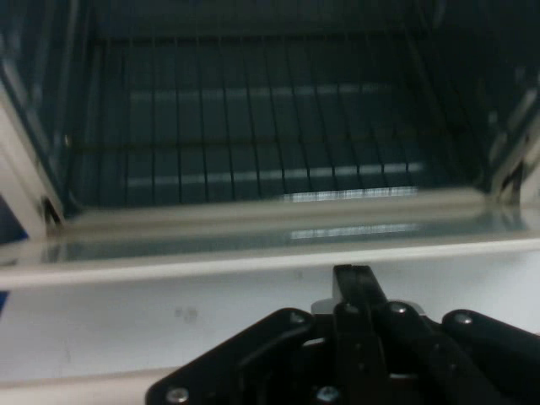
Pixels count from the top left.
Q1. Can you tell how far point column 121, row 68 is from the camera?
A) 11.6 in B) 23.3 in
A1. B) 23.3 in

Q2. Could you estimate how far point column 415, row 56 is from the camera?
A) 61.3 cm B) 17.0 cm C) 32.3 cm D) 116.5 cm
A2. A) 61.3 cm

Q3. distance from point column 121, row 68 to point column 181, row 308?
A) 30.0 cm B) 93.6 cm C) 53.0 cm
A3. A) 30.0 cm

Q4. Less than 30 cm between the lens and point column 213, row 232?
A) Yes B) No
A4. B) No

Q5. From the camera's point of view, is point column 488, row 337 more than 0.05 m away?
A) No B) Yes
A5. B) Yes

